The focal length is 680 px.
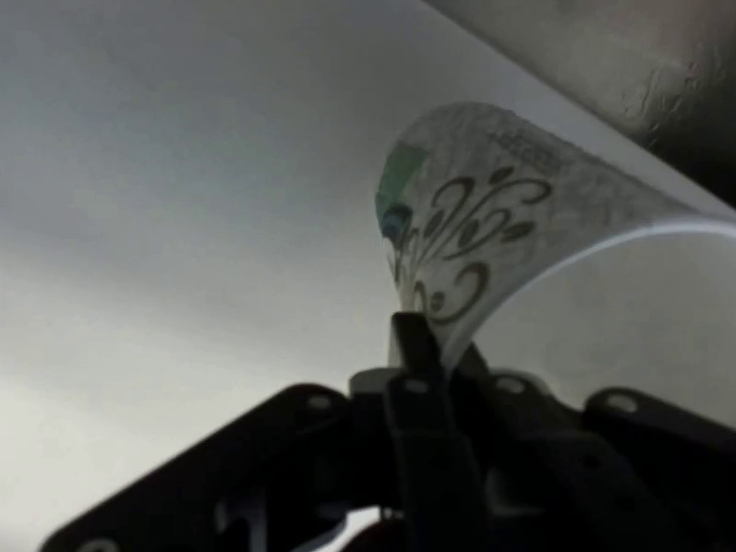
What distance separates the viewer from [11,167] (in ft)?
0.834

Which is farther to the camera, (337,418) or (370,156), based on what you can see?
(370,156)

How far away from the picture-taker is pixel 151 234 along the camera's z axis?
27.6 centimetres

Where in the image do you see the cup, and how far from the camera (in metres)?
(525, 202), 0.156 metres

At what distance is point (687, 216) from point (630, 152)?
157 mm

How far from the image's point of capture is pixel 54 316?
0.291 meters

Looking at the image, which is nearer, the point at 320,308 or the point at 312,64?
the point at 312,64

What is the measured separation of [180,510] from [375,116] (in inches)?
7.79

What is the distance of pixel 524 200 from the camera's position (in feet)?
0.515

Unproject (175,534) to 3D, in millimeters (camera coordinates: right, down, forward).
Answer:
(-25, 34, 86)

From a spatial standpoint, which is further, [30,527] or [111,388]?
[30,527]

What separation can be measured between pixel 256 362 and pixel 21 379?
0.367ft

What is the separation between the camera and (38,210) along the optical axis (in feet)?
0.868

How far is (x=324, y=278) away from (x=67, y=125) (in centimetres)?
12.2

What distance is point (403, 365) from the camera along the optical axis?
14.1 centimetres

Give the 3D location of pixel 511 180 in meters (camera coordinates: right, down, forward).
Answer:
(0.033, -0.023, 0.165)

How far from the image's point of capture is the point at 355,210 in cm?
28.2

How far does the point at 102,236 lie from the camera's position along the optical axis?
0.898ft
